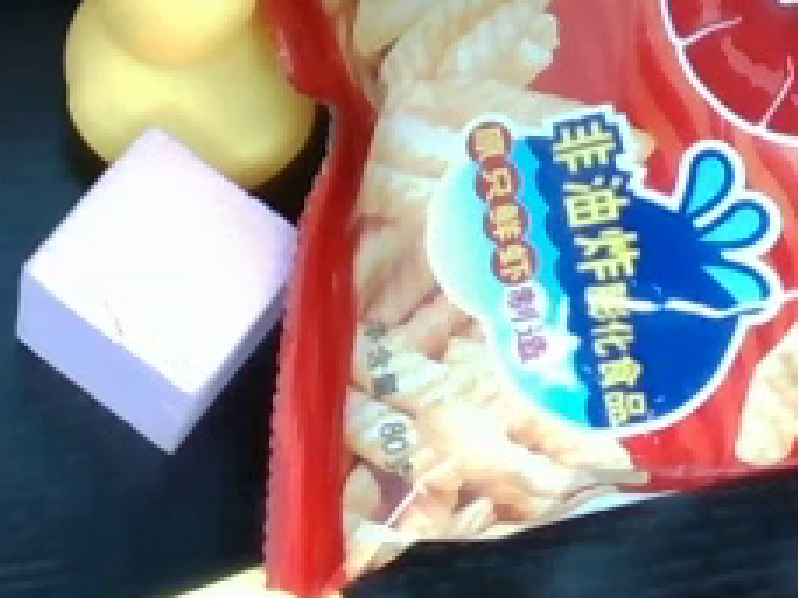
The pink block @ [155, 288] is approximately 3.9 centimetres in width.
The direct distance between the pink block @ [155, 288] and the snack @ [785, 124] works out to 10.8 centimetres.
